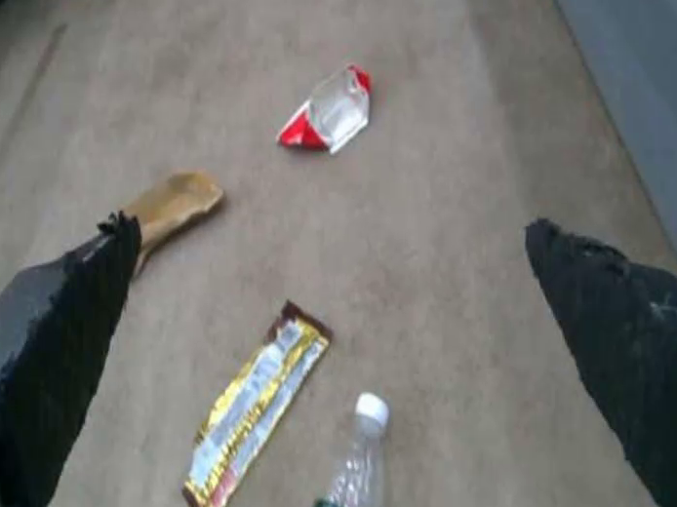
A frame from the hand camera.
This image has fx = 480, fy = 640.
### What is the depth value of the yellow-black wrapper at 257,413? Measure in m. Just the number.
0.531

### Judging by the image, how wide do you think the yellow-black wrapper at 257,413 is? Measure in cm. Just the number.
7.6

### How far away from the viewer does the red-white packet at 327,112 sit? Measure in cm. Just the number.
72.0

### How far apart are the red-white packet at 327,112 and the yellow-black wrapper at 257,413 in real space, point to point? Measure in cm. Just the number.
35.6

